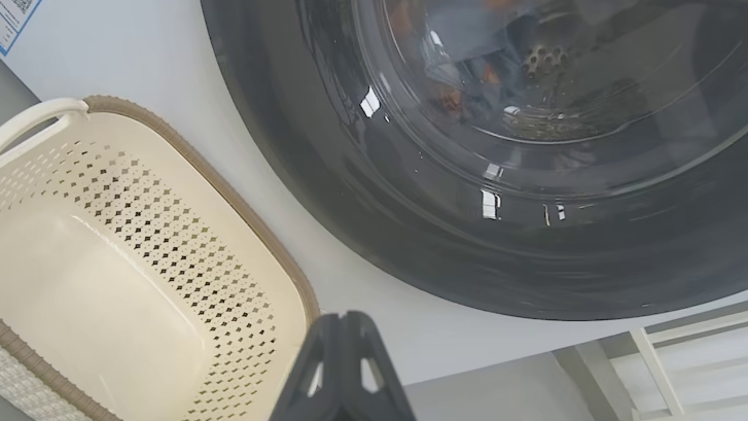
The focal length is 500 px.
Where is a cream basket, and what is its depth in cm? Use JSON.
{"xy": [120, 297], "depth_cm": 47.8}
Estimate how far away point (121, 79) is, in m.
0.42
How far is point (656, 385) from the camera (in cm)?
154.0
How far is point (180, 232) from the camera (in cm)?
48.2
